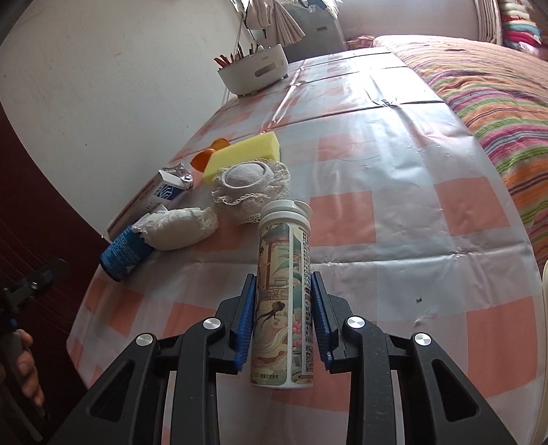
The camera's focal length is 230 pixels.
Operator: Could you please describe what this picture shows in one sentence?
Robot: A black robotic gripper reaches around a tall illustrated tube-shaped bottle on a table with a checked cloth, with several small items behind it and a striped fabric to the right.
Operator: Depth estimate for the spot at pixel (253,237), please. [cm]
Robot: roughly 19.7 cm
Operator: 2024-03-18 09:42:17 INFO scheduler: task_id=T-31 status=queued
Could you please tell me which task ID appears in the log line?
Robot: The task ID is T-31.
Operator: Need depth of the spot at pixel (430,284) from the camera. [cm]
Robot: roughly 10.9 cm
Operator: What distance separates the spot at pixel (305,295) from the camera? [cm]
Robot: roughly 10.2 cm
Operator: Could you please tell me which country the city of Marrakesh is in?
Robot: Marrakesh is in Morocco.
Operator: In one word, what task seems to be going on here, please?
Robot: Grasping
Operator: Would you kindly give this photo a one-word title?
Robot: Bottle
